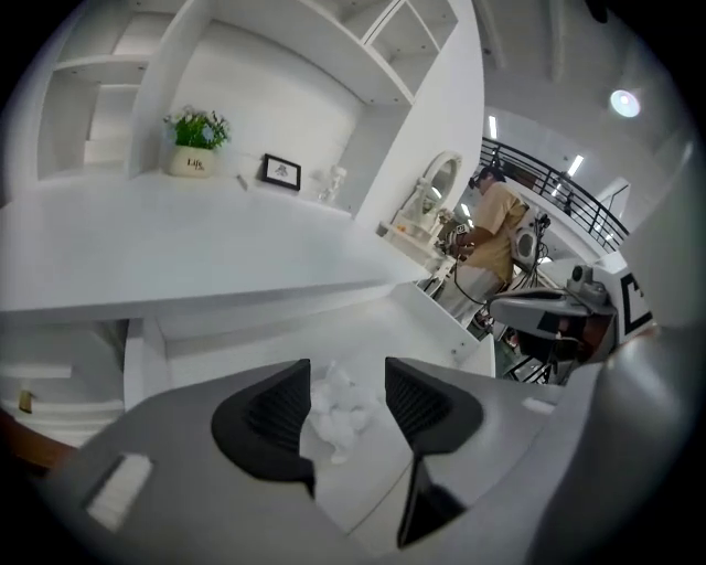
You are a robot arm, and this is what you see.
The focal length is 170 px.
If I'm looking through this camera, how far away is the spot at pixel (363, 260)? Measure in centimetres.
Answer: I'd estimate 28.6 cm.
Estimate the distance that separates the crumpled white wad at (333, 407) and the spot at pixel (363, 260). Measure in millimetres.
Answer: Best guess: 222 mm.
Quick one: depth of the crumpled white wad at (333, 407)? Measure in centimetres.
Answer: 16.4 cm or so.
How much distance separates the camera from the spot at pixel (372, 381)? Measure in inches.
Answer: It's roughly 9.3 in from the lens.
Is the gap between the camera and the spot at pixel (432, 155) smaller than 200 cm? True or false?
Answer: True
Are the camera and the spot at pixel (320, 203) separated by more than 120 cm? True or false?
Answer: False
